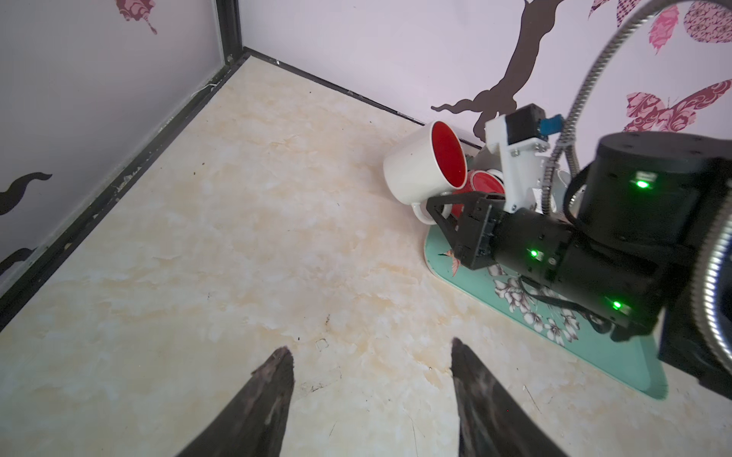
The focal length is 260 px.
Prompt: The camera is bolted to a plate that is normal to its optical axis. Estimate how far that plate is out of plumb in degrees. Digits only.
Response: 56

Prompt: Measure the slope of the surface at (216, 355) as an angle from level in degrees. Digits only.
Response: 0

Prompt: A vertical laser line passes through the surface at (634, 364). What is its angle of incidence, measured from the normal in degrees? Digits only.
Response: 1

